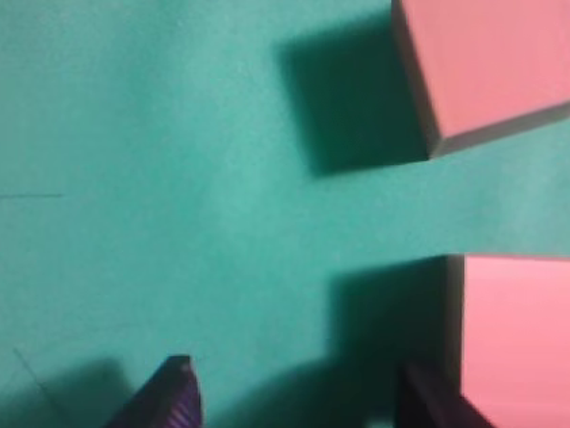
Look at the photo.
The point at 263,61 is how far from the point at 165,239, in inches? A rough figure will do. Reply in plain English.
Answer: approx 2 inches
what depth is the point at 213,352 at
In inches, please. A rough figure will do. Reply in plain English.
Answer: That's 6 inches.
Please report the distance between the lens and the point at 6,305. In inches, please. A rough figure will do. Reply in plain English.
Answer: Close to 6 inches.
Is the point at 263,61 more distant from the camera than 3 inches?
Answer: yes
